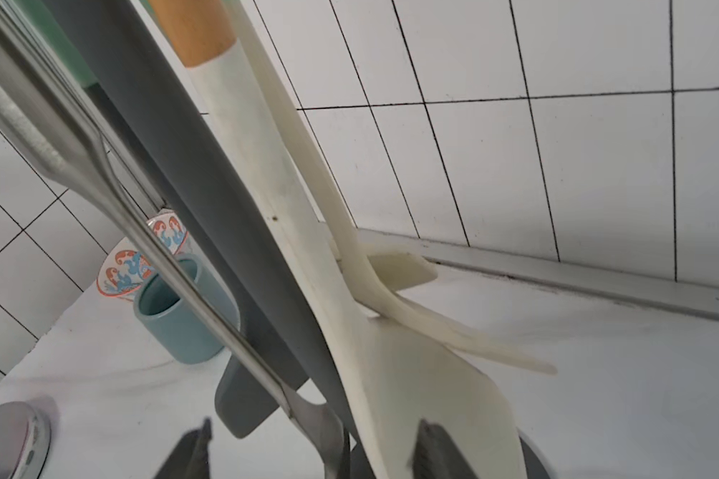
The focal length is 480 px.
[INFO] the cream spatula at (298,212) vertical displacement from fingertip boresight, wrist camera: Up 0.02 metres.
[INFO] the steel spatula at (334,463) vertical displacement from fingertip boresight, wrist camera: Down 0.13 metres.
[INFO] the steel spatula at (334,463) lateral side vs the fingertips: Right.
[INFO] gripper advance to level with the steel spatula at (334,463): 0.09 metres.
